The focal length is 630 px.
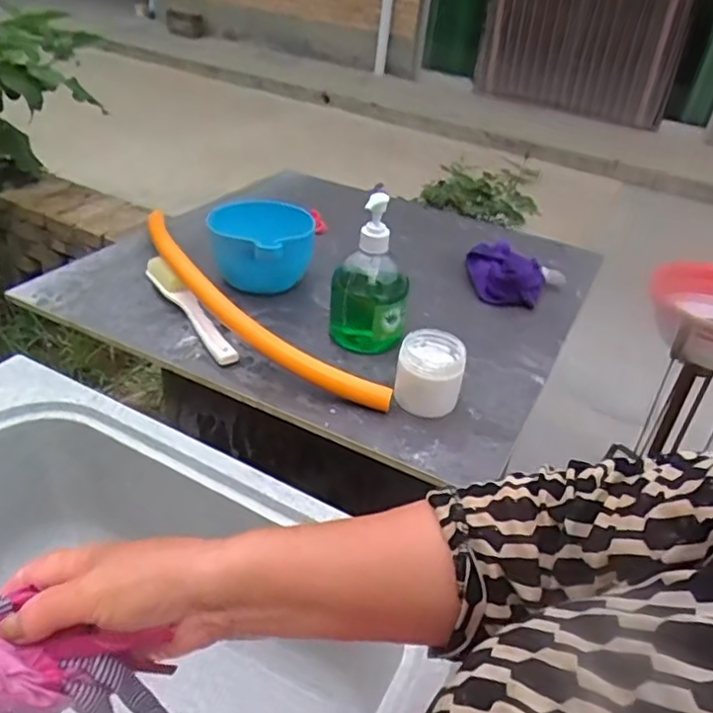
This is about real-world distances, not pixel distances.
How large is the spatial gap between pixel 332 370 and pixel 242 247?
0.229 meters

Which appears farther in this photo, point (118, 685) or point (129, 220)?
point (129, 220)

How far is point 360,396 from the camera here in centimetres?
61.3

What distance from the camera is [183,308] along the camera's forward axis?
731 millimetres

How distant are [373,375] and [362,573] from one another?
37.2 cm

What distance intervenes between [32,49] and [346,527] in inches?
93.55

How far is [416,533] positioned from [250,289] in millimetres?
527

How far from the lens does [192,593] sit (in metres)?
0.307

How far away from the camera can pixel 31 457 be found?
656 mm

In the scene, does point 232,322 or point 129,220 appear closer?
point 232,322

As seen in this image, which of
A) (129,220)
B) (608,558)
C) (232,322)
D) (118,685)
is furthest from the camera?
(129,220)

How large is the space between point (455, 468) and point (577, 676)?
0.355m

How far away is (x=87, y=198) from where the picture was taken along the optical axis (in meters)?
2.257

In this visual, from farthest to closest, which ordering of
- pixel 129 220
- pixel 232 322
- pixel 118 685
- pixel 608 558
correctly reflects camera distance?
1. pixel 129 220
2. pixel 232 322
3. pixel 118 685
4. pixel 608 558

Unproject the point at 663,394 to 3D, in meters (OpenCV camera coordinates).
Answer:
(0.775, 0.096, 1.580)

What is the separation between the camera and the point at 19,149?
2.174 metres

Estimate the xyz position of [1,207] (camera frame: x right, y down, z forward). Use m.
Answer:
(-1.232, -0.516, 2.171)

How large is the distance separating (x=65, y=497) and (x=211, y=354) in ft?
0.753

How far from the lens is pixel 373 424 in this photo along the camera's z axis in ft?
1.999

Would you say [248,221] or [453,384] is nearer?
[453,384]

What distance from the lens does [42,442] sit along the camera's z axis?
65.1 cm

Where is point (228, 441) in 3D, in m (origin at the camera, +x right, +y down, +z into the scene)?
(-0.150, 0.100, 0.736)

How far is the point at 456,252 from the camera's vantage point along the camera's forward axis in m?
1.048
